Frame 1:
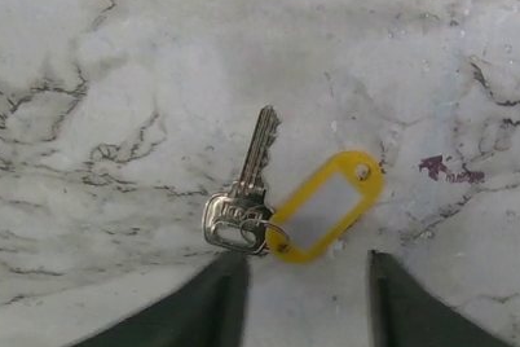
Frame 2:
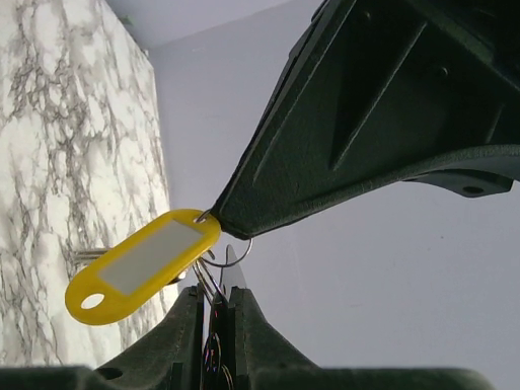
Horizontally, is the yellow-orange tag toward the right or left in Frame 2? left
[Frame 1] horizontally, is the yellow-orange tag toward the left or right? right
